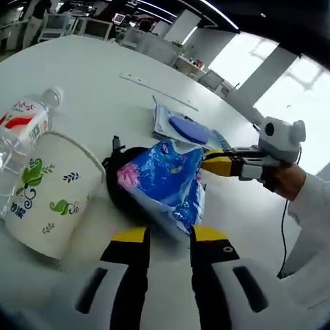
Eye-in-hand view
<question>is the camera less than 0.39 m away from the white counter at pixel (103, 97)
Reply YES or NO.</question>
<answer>YES.</answer>
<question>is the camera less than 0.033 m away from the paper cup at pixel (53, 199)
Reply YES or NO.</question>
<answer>NO.</answer>
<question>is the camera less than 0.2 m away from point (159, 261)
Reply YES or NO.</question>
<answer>YES.</answer>
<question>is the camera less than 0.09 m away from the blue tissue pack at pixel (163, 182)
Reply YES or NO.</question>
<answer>NO.</answer>
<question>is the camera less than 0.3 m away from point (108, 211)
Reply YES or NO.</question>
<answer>YES.</answer>
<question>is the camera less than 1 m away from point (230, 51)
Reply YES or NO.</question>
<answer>NO.</answer>
